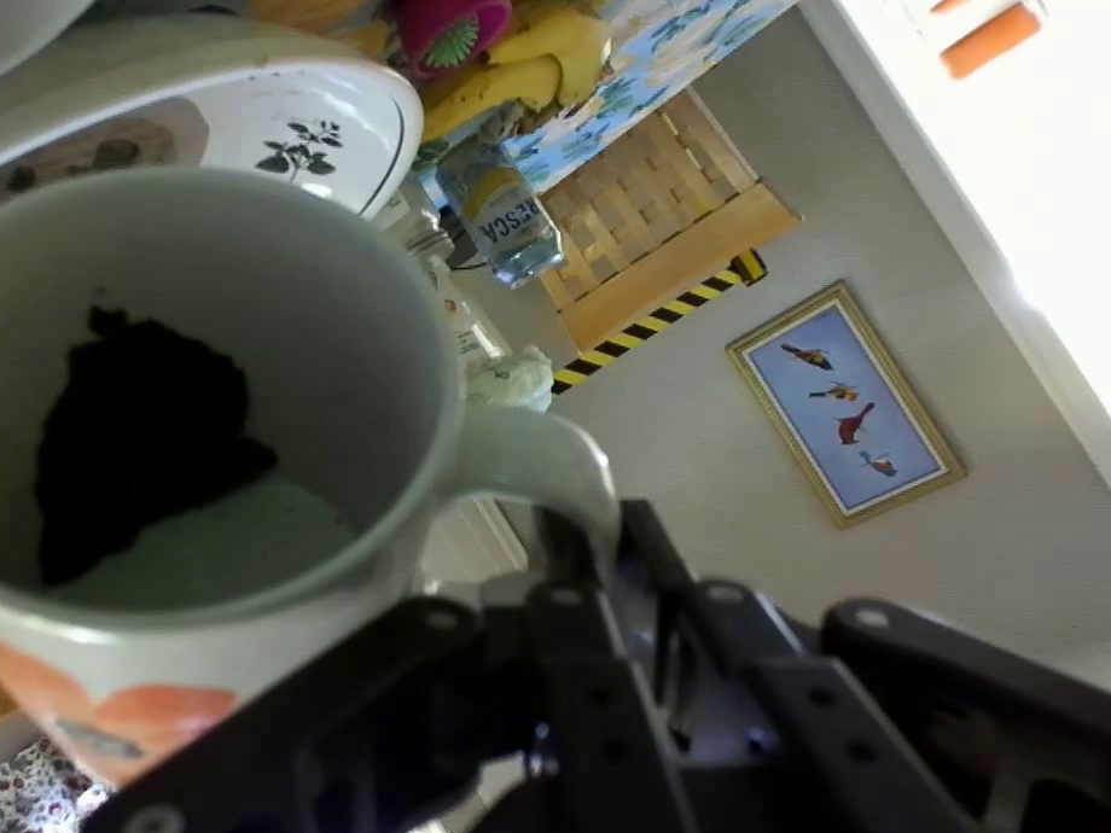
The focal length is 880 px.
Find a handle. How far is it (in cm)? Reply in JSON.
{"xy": [528, 456], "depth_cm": 15.1}
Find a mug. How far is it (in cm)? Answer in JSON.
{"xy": [201, 249], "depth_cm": 16.7}
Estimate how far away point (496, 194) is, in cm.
62.0
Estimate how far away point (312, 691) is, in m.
0.101
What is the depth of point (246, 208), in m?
0.159
